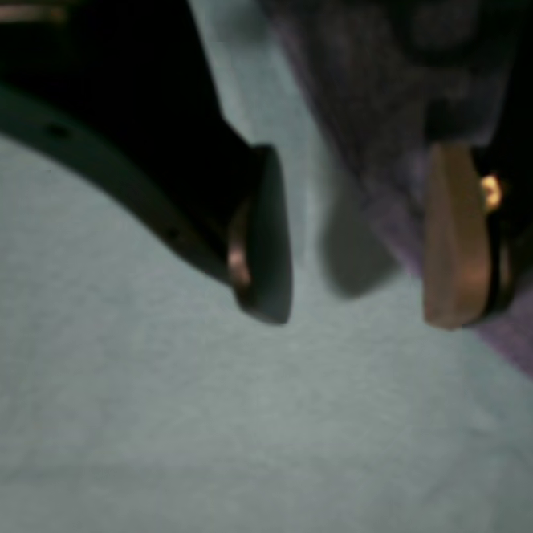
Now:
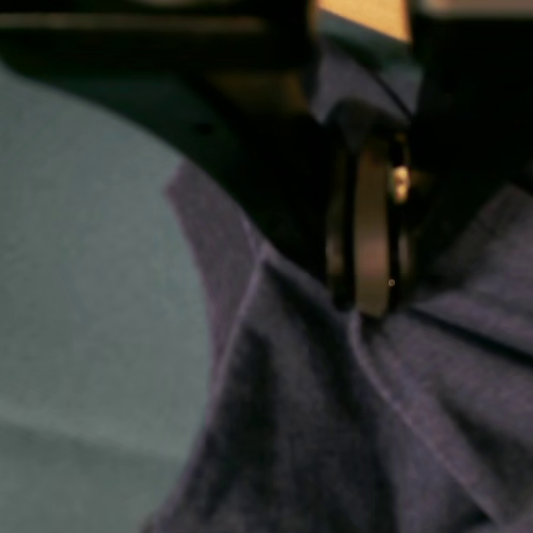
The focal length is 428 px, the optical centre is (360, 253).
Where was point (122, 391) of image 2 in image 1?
out of view
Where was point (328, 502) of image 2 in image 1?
out of view
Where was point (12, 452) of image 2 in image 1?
out of view
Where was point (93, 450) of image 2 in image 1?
out of view
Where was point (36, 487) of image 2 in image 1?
out of view
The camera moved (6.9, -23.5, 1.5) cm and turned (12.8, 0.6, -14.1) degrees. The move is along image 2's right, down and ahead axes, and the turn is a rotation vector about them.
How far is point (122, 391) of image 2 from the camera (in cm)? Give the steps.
Same point in image 1: out of view, so can't triangulate
Depth by eye ≈ 14.7 cm
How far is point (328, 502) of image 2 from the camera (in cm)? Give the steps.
Same point in image 1: out of view, so can't triangulate
Depth by eye ≈ 14.3 cm
